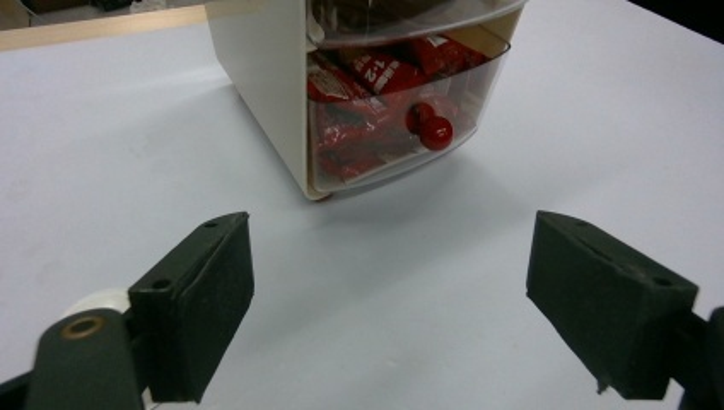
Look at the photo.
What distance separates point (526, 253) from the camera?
21.2cm
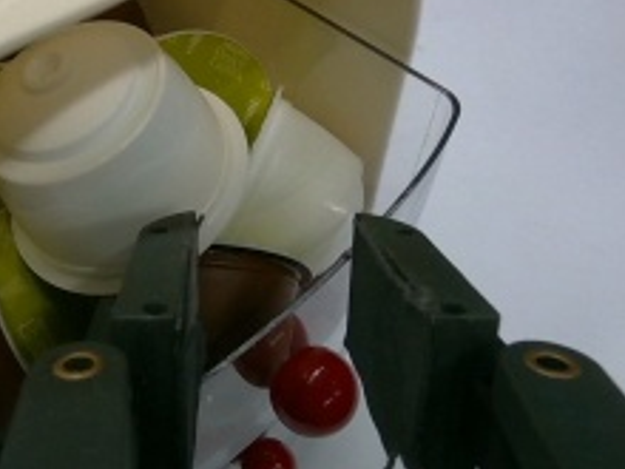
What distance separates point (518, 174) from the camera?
34.7cm
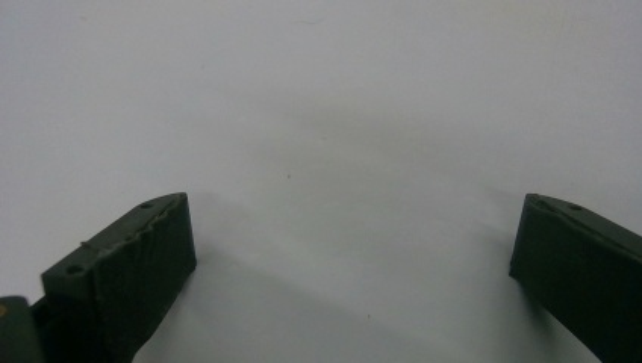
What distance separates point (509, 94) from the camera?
13.8cm
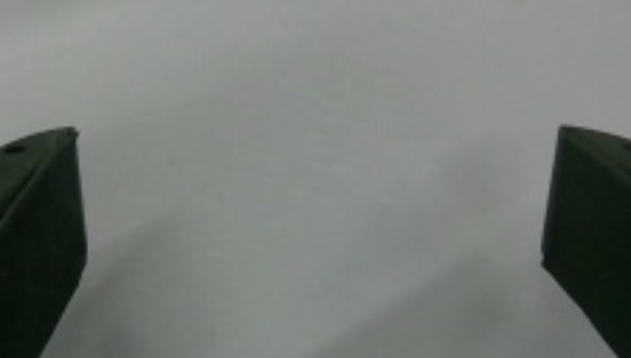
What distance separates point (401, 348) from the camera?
10.8cm
